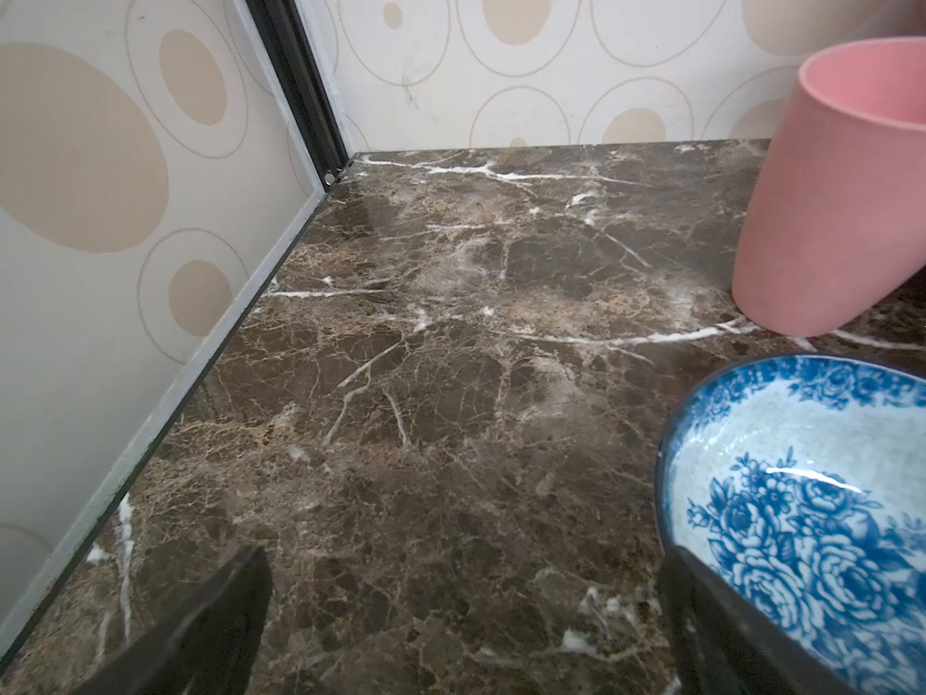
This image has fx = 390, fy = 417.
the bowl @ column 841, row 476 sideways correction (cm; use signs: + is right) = 14
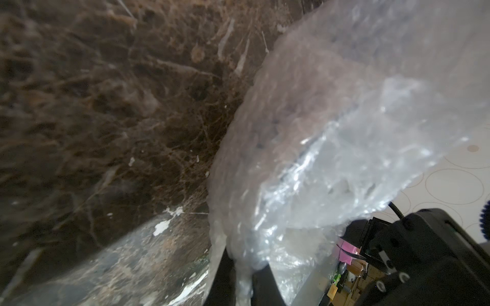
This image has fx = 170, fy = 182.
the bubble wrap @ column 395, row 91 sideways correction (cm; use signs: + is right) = 4
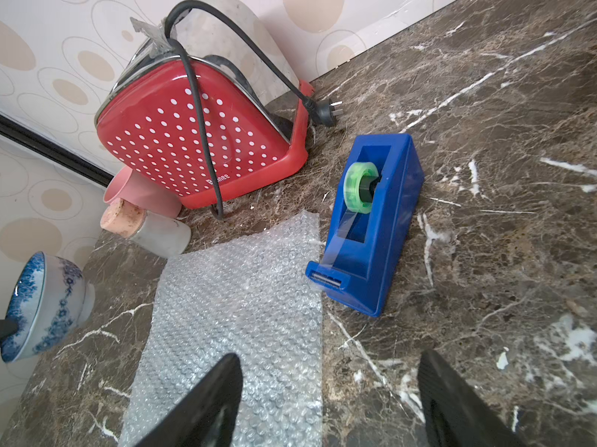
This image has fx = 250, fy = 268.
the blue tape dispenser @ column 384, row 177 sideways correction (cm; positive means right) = 5
